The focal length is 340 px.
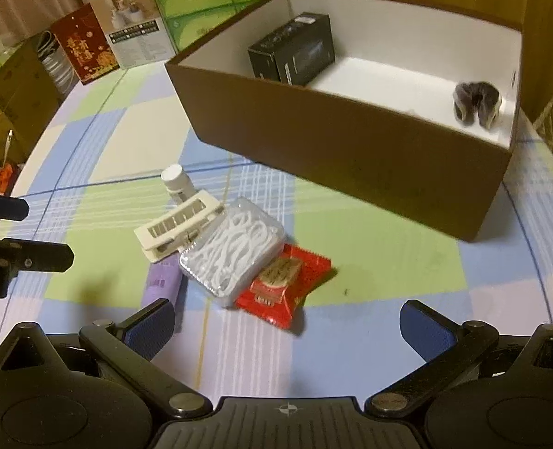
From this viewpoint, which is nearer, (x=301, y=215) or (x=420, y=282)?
(x=420, y=282)

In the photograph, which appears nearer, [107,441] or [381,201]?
[107,441]

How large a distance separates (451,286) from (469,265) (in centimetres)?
2.7

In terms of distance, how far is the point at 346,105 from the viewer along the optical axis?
0.774ft

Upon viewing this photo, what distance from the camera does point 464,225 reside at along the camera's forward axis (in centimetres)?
26.0

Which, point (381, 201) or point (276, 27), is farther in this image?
point (276, 27)

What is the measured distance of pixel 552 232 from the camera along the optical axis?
256 millimetres

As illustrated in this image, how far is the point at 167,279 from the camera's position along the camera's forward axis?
288 millimetres

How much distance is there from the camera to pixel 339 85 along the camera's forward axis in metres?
0.433

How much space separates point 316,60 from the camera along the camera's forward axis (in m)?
0.435

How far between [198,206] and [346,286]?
0.531 feet

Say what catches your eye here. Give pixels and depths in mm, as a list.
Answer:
- red packet (283, 280): 261 mm

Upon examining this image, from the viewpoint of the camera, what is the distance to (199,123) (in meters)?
0.387

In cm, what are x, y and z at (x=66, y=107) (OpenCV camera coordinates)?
(-43.2, -23.7, 58.3)

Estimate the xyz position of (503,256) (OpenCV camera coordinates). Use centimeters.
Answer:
(20.0, 2.9, 25.8)

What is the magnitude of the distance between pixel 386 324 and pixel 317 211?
12.8 cm

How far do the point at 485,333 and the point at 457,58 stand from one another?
1.356ft

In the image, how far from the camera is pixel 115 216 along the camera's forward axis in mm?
382
